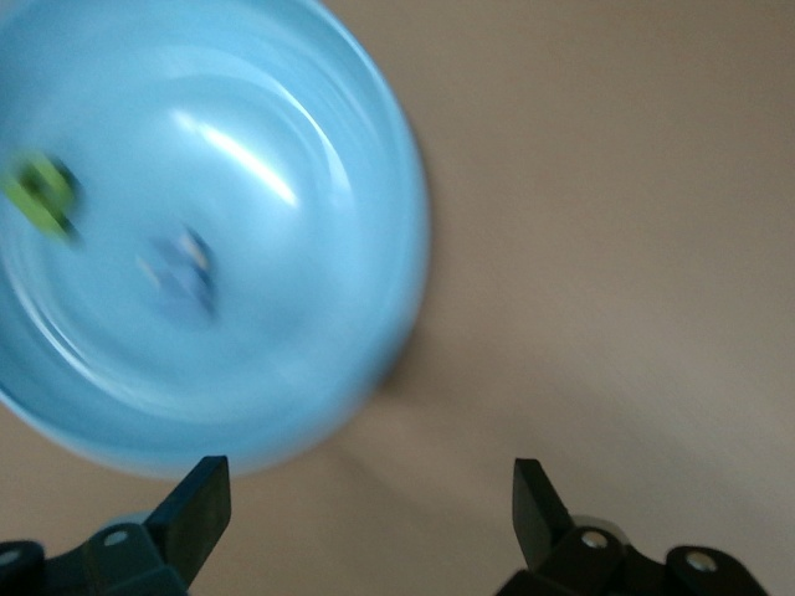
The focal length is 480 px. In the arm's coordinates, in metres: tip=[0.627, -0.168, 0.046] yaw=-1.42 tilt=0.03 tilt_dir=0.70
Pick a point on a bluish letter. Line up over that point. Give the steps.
Bluish letter: pixel (181, 271)
Spot straight below the gripper: (380, 437)
Gap right in the image ≈ -0.081 m
Gap up in the image ≈ 0.075 m
Image right, in the arm's axes = (cos(yaw), sin(yaw)) = (cos(-1.42), sin(-1.42)) = (0.150, -0.989)
Image up, in the arm's axes = (-sin(yaw), cos(yaw)) = (0.989, 0.150)
Move = gap right · image right + gap up · image up = -0.081 · (0.150, -0.989) + 0.075 · (0.989, 0.150) = (0.062, 0.091) m
Goal = tip + move = (0.627, -0.168) + (0.062, 0.091) = (0.689, -0.077) m
Distance to move = √(0.062² + 0.091²) = 0.110 m
Lined up before moving (within 0.02 m)? 0.110 ≥ 0.02, so no
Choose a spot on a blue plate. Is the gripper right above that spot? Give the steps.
Blue plate: pixel (372, 163)
Spot straight below the gripper: (380, 437)
Gap right in the image ≈ 0.000 m
Gap up in the image ≈ 0.115 m
Image right, in the arm's axes = (cos(yaw), sin(yaw)) = (cos(-1.42), sin(-1.42)) = (0.150, -0.989)
Image up, in the arm's axes = (-sin(yaw), cos(yaw)) = (0.989, 0.150)
Move = gap right · image right + gap up · image up = 0.000 · (0.150, -0.989) + 0.115 · (0.989, 0.150) = (0.114, 0.017) m
Goal = tip + move = (0.627, -0.168) + (0.114, 0.017) = (0.741, -0.151) m
Distance to move = √(0.114² + 0.017²) = 0.115 m
Lined up (within 0.02 m)? 0.115 ≥ 0.02, so no
